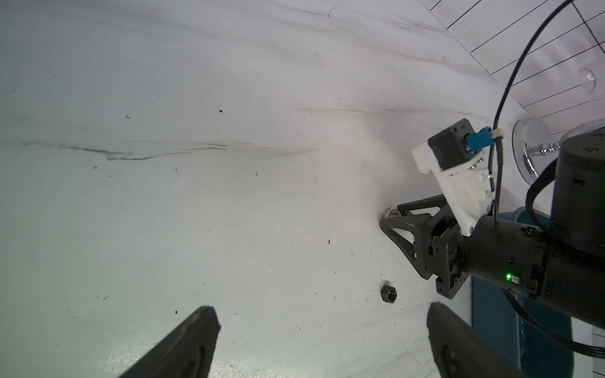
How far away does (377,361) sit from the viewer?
0.888 feet

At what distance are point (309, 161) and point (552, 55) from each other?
0.53 meters

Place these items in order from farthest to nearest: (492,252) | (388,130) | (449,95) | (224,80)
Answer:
(449,95) → (388,130) → (224,80) → (492,252)

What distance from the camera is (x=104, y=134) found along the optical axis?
7.53 inches

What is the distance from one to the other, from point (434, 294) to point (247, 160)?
0.32 m

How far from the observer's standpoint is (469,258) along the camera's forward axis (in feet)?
0.70

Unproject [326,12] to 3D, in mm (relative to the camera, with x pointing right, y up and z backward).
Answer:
(34, 228, -302)

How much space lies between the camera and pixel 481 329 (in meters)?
0.33

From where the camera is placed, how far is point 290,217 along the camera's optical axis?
247mm

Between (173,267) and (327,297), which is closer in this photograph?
(173,267)

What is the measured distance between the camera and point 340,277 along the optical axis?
0.26 meters

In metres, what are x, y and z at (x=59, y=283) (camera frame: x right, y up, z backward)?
(-0.178, -0.064, -0.171)

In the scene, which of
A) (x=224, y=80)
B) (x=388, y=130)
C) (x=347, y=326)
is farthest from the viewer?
(x=388, y=130)

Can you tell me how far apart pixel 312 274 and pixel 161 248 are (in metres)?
0.15

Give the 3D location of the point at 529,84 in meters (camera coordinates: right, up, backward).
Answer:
(0.487, 0.211, -0.455)

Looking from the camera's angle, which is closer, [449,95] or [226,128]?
[226,128]

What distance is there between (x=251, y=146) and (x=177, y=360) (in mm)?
190

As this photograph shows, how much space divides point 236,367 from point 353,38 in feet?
1.30

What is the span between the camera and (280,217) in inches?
9.54

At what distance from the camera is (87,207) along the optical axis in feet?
0.60

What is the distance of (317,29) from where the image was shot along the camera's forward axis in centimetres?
29.2

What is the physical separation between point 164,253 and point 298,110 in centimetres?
19.4

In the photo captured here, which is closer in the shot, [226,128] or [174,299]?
[174,299]
